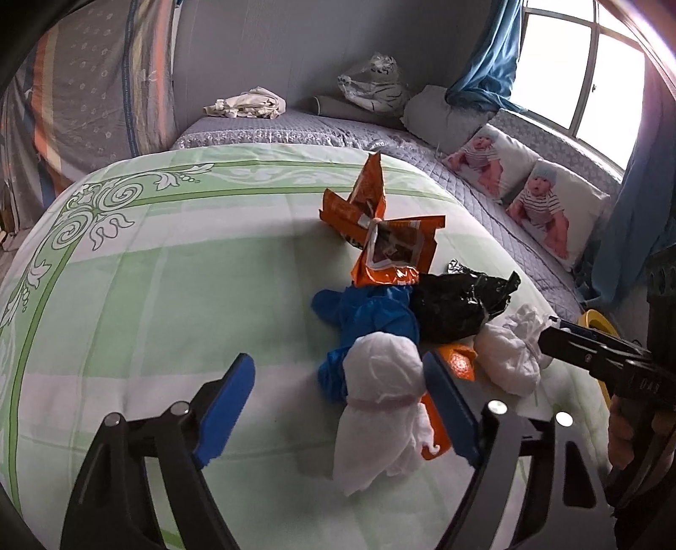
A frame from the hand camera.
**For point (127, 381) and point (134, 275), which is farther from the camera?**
point (134, 275)

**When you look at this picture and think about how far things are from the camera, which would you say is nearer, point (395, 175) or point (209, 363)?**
point (209, 363)

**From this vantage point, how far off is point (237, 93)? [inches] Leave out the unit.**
55.6

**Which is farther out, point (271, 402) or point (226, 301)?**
point (226, 301)

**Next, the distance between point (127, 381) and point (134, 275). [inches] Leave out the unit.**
3.8

